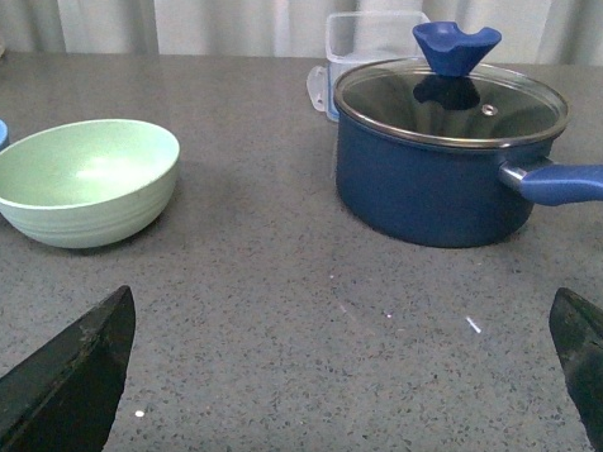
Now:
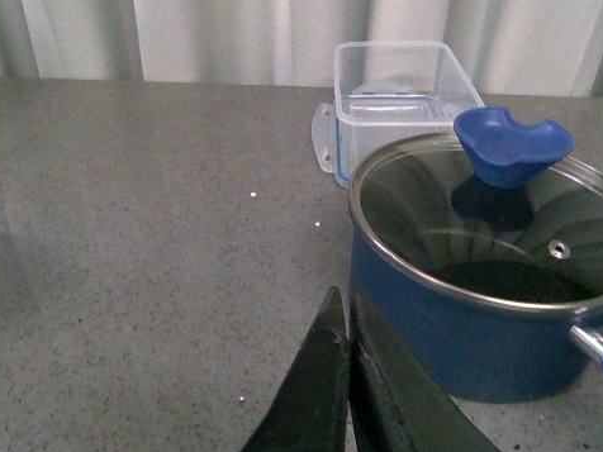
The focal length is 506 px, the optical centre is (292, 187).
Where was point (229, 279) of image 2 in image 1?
[238, 178]
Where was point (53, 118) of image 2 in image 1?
[82, 80]
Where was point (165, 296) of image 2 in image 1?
[186, 189]
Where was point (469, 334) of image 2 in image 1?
[424, 177]
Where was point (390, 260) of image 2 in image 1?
[363, 122]
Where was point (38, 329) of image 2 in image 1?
hidden
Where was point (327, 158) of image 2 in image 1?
[320, 101]
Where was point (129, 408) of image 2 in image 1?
[161, 251]
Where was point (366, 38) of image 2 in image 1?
[355, 10]
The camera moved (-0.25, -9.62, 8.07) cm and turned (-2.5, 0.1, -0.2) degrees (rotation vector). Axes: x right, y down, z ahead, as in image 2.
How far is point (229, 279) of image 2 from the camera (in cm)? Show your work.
Match in image 1: (238, 178)
Lens distortion: small
Without the rotation = (238, 178) rotated by (2.5, -0.1, 0.2) degrees = (237, 156)
Shift in y = 156 - 279 = -123 px
Pixels from centre = 156 - 187 = -31 px
Depth = (focal length * move down - pixels from centre * move ahead) / shift = (506 * (-9.62) - (-31) * 8.07) / (-123) = (-4867.72 - (-250.17)) / (-123) = -4617.55 / (-123) = 37.5 cm
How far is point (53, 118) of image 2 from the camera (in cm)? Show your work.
Match in image 1: (82, 80)
Lens distortion: small
Without the rotation = (82, 80) rotated by (2.5, -0.1, 0.2) degrees = (79, 56)
Shift in y = 56 - 118 = -62 px
Pixels from centre = 56 - 187 = -131 px
Depth = (focal length * move down - pixels from centre * move ahead) / shift = (506 * (-9.62) - (-131) * 8.07) / (-62) = (-4867.72 - (-1057.17)) / (-62) = -3810.55 / (-62) = 61.5 cm
